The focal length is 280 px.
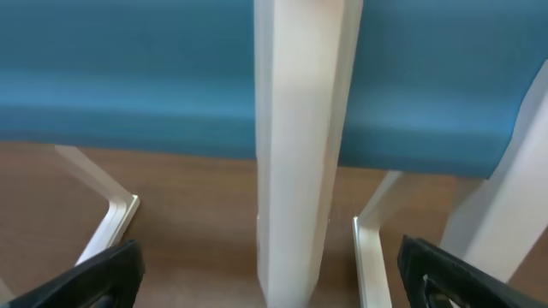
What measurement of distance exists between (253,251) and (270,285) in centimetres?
20.5

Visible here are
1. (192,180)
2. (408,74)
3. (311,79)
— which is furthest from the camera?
(192,180)

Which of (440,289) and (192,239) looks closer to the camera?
(440,289)

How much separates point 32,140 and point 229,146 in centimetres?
9.3

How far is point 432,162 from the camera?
0.107 metres

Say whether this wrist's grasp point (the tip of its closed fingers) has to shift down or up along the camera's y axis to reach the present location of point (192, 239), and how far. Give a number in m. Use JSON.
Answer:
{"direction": "down", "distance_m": 0.066}

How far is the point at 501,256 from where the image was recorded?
0.114m

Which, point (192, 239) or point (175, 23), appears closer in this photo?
point (175, 23)

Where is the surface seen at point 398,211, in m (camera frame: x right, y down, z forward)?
(0.155, 0.069, 0.345)

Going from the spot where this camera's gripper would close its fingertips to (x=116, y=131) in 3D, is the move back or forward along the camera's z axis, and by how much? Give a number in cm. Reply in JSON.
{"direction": "forward", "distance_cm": 1.8}

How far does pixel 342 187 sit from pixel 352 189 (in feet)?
0.040

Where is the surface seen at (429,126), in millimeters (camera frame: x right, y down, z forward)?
(57, -11, 101)

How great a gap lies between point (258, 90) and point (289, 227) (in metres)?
0.049

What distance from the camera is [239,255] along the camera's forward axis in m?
0.308

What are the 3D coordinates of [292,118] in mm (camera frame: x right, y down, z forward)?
(6, -11, 80)

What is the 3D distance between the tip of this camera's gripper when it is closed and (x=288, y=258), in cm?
1.2

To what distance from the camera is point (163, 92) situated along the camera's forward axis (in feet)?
0.358

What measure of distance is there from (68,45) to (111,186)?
0.233 m

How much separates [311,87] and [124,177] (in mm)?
382

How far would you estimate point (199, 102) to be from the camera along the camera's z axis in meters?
0.109

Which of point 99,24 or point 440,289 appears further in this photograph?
point 99,24

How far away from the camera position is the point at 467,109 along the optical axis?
0.097m

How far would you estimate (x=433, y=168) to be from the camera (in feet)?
0.356

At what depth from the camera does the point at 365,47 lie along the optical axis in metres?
0.093

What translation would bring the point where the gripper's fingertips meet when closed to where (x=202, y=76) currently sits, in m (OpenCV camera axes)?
(-0.026, -0.060, 0.005)

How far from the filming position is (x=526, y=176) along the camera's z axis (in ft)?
0.316

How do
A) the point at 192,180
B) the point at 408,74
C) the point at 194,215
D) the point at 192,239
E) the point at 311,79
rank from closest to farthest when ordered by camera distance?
1. the point at 311,79
2. the point at 408,74
3. the point at 192,239
4. the point at 194,215
5. the point at 192,180
